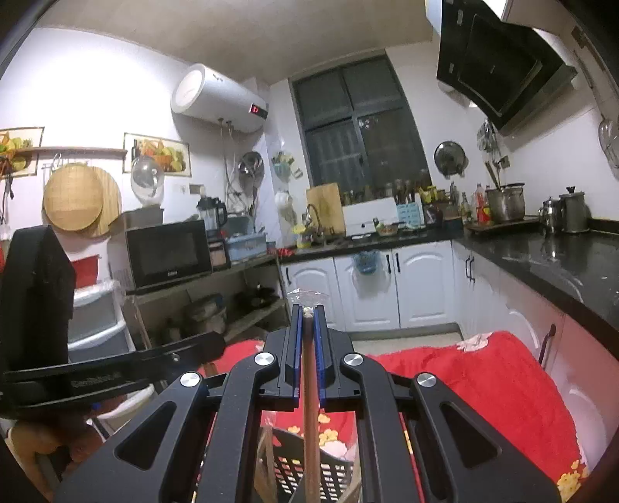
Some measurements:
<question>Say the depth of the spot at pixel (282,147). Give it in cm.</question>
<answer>about 226.0 cm</answer>
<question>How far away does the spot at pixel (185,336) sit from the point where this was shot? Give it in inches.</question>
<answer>about 45.9 in</answer>
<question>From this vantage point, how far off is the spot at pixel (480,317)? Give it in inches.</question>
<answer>about 31.8 in</answer>
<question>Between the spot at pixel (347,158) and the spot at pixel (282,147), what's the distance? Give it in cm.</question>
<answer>about 66.7 cm</answer>
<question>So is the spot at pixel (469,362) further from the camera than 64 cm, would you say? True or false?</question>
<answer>false</answer>
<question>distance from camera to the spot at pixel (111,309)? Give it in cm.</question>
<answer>about 69.4 cm</answer>
